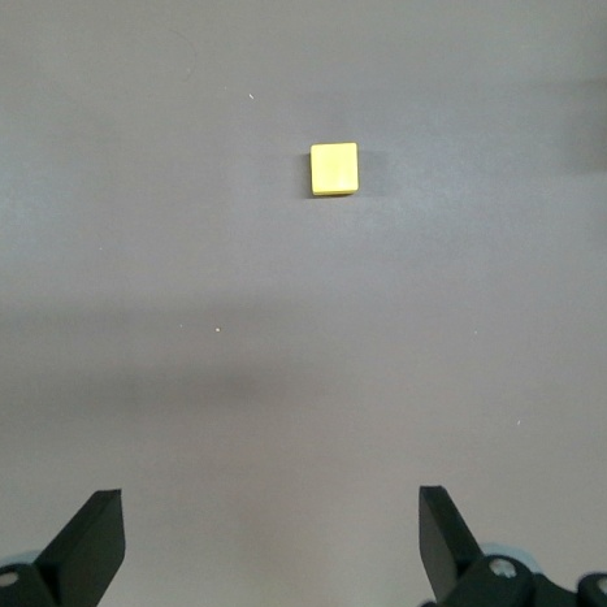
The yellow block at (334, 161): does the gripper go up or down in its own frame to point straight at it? up
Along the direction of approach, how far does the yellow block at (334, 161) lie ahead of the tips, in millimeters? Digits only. 400
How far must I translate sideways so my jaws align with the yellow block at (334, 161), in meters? right by 0.05
